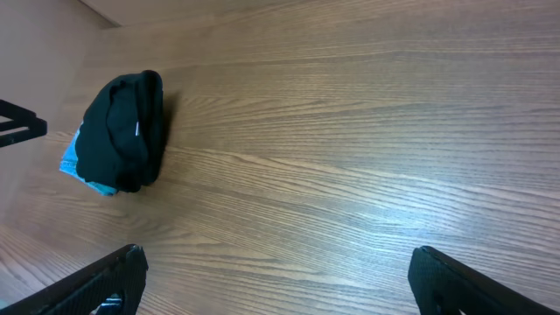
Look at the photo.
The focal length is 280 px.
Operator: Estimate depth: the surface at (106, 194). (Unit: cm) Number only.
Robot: 65.1
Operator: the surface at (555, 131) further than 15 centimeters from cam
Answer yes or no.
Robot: yes
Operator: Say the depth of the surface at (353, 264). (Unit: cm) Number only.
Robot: 40.1
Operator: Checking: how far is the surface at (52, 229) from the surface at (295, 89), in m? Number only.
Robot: 0.677
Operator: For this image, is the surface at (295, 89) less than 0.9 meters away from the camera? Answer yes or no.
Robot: yes
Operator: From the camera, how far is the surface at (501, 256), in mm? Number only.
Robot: 340
